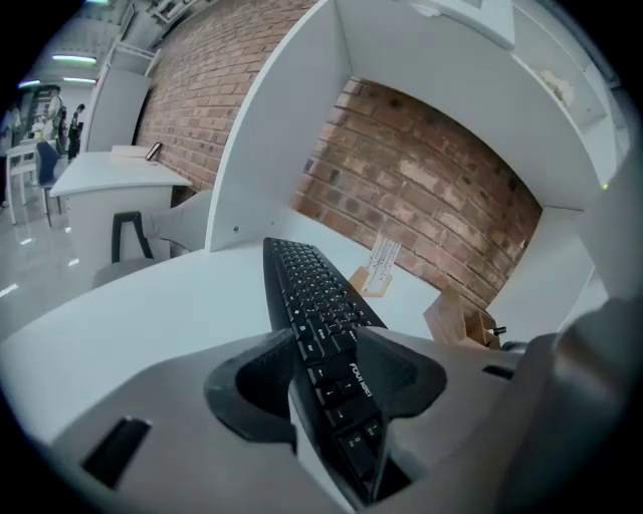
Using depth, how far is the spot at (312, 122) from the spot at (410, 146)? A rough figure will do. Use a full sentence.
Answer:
Between the spot at (312, 122) and the spot at (410, 146), the distance is 11 inches.
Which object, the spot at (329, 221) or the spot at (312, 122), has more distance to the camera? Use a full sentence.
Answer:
Of the spot at (329, 221) and the spot at (312, 122), the more remote from the camera is the spot at (329, 221).
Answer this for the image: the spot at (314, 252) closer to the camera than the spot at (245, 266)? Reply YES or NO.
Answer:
NO
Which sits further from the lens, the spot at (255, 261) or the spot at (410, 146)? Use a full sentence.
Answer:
Of the spot at (410, 146) and the spot at (255, 261), the one with the larger depth is the spot at (410, 146).
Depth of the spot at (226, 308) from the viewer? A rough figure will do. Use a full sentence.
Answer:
The z-distance from the camera to the spot at (226, 308) is 7 inches.
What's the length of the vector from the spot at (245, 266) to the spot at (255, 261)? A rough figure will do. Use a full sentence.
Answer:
The spot at (255, 261) lies at a distance from the spot at (245, 266) of about 1 inch.
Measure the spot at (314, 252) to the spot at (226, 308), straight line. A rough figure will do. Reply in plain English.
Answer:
Straight-line distance, the spot at (314, 252) to the spot at (226, 308): 9 inches.
